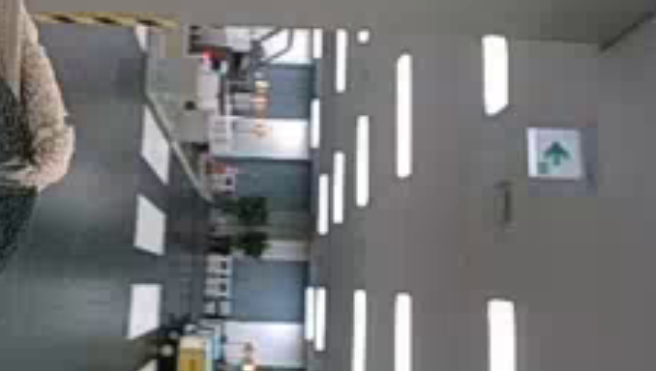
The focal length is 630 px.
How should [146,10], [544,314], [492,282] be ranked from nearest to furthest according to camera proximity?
[146,10] < [544,314] < [492,282]

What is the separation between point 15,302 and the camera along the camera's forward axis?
3.122 meters

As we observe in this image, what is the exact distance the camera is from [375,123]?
7991 millimetres

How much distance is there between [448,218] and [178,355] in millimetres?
4567

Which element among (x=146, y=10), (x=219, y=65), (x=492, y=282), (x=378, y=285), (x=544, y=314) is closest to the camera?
(x=146, y=10)

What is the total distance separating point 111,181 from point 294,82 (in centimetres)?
990.9

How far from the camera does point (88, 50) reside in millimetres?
4246

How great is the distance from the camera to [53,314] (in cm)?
374.9

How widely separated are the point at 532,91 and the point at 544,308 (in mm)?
1189

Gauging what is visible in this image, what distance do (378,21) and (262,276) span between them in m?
12.091

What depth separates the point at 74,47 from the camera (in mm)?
3881

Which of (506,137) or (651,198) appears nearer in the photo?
(651,198)

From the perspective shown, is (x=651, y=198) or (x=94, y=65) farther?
(x=94, y=65)

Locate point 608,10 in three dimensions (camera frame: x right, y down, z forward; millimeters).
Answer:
(1071, -683, 2570)

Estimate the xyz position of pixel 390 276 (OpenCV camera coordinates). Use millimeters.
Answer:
(655, 1000, 7094)

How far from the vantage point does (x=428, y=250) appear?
5.662 meters

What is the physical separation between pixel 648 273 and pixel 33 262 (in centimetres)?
296.5

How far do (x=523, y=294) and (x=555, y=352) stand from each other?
462 mm

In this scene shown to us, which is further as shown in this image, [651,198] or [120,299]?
[120,299]

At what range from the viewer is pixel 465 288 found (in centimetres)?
465.1

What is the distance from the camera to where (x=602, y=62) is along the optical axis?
2.953 m

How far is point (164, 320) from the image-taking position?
27.335ft

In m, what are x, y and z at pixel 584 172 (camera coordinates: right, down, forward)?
(1.129, -0.061, 2.969)
